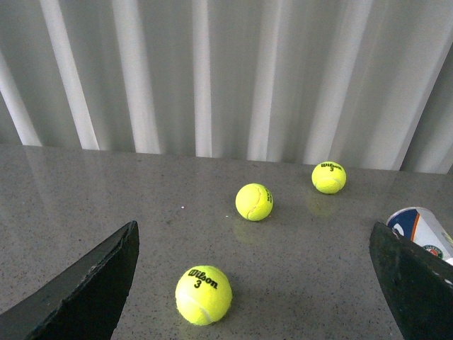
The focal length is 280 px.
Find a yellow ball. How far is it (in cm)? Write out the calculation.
Position in the image: (202, 295)
Endpoints: (175, 295), (232, 295)
Apparent span = 232 - 175 = 57 px
Real span: about 6.9 cm
Depth = focal length * real span / apparent span = 280 * 6.9 / 57 = 33.9 cm
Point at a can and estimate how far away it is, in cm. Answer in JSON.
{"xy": [421, 229], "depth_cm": 35.4}
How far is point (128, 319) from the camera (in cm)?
34.6
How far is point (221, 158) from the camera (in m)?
0.725
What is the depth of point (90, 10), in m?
0.570
